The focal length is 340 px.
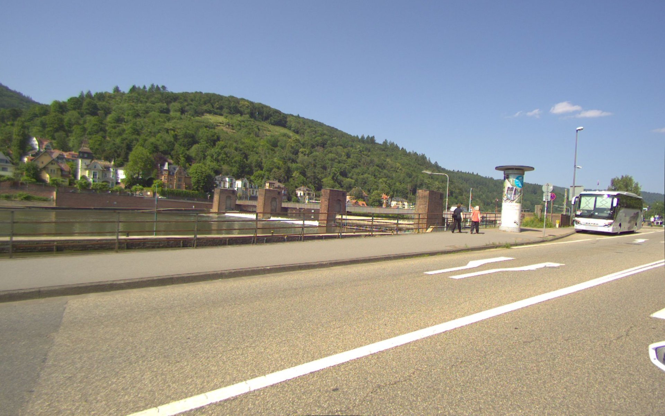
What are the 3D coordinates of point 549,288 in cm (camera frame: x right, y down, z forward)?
(419, 146, 665)

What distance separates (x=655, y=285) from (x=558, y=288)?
7.96ft

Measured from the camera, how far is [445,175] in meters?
22.4

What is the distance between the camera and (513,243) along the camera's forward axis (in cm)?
1611

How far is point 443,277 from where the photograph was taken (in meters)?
7.77

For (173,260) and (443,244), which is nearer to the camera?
(173,260)

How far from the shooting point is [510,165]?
76.8 ft

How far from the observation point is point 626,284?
7.34 m

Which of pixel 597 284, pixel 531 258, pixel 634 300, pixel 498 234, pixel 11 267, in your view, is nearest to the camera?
pixel 634 300

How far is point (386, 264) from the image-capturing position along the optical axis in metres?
9.41

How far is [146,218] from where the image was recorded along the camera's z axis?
9.34 meters

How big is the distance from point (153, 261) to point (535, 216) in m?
32.3

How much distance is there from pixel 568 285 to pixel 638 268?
4108mm

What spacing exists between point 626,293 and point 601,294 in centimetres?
70

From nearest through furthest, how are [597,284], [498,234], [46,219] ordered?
[597,284] → [46,219] → [498,234]

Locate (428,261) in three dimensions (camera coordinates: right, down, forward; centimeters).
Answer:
(278, 144, 1011)

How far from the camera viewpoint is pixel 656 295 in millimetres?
6245

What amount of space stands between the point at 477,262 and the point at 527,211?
90.0 feet

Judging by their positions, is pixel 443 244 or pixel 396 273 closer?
pixel 396 273

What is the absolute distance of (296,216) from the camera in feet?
41.8

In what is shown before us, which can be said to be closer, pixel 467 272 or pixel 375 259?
pixel 467 272

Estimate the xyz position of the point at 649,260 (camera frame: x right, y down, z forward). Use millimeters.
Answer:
(10371, 1564, 11227)

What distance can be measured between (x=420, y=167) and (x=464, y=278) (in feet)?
53.6
